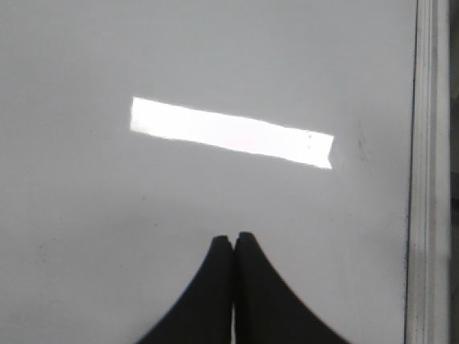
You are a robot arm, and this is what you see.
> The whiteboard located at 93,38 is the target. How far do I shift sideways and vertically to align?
Left 7.3 centimeters, up 5.6 centimeters
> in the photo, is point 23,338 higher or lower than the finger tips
Lower
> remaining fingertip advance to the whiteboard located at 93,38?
About 12.0 centimeters
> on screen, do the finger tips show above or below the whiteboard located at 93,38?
Below
